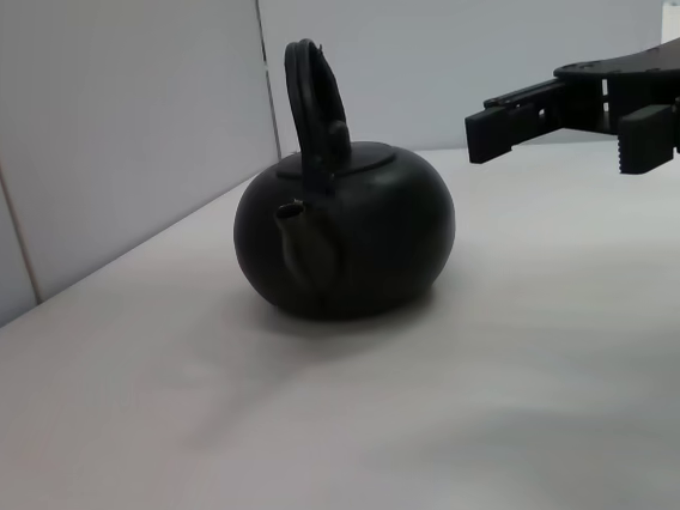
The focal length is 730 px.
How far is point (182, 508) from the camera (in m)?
0.293
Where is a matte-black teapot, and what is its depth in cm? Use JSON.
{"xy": [342, 232], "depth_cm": 39.0}
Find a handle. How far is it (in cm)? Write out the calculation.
Position in the image: (311, 83)
Opposite edges: (306, 39), (330, 181)
Size in pixels = sqrt((330 - 306)**2 + (181 - 39)**2) = 144 px
Physical size ~ 8.0 cm
Distance = focal length * physical size / size in pixels = 730 * 8.0 / 144 = 40.6 cm
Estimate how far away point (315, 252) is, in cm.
37.3
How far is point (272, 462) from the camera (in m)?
0.312
